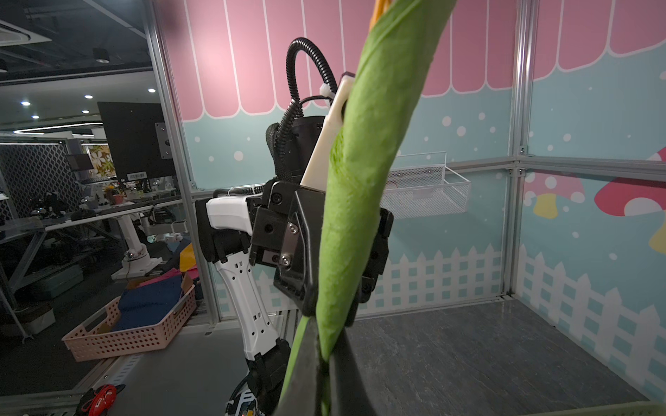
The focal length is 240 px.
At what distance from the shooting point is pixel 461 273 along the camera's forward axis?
84.9cm

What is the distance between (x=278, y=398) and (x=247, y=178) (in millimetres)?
527

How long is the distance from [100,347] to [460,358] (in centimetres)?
99.8

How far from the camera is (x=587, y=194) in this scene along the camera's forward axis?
23.32 inches

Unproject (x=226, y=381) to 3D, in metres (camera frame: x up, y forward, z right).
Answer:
(-0.404, 0.594, -0.267)

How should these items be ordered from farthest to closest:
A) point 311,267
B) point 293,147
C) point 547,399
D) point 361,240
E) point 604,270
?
point 604,270 → point 547,399 → point 293,147 → point 311,267 → point 361,240

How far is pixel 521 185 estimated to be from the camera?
2.504 ft

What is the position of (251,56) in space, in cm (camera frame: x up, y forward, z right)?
(40.2, 65.0, -23.3)

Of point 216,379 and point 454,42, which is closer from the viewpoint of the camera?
point 216,379

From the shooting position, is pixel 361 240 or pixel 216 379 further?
pixel 216 379

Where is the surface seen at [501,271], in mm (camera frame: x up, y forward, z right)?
(-207, 856, 590)

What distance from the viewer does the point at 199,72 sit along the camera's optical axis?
2.122 ft

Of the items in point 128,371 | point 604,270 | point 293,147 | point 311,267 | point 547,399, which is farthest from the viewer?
point 128,371

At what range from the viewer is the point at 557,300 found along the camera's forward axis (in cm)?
69.7

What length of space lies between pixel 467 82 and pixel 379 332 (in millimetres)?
740

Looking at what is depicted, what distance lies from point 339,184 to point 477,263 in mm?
940

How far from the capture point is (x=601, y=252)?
0.580 meters

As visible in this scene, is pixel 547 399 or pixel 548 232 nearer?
pixel 547 399

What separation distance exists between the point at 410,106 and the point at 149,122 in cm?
94.3

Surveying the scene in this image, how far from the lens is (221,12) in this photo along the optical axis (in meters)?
0.621

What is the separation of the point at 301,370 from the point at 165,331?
852 millimetres

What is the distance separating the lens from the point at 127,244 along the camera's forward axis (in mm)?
1097

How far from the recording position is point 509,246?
32.07 inches
